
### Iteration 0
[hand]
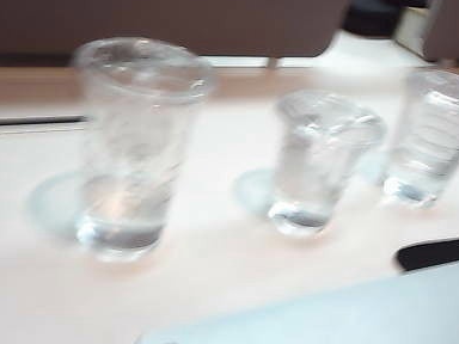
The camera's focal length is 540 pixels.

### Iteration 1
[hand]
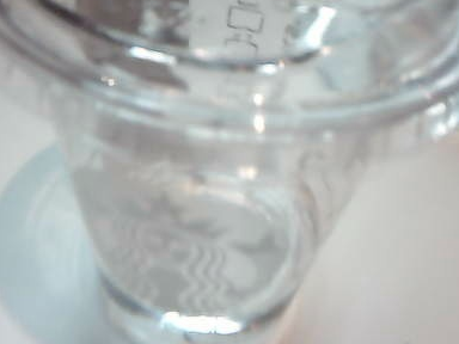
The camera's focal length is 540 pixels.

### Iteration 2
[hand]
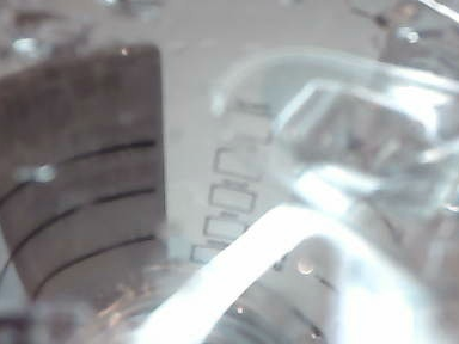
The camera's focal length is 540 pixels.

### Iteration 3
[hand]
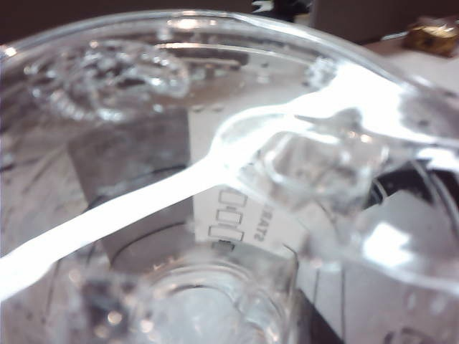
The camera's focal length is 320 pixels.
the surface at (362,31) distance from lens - 924 millimeters.
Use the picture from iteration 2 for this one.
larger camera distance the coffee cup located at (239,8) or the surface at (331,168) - The coffee cup located at (239,8).
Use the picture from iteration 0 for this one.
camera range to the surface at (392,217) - 560 millimeters.
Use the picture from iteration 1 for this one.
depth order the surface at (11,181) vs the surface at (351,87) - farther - The surface at (351,87).
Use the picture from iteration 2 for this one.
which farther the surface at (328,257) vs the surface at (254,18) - The surface at (254,18).
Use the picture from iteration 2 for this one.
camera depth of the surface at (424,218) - 205 millimeters.
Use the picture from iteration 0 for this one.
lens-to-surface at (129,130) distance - 367 millimeters.
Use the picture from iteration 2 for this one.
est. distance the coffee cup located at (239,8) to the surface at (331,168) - 113 millimeters.
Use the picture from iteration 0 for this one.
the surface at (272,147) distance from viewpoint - 638 millimeters.
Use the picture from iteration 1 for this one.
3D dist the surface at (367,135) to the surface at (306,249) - 72 millimeters.
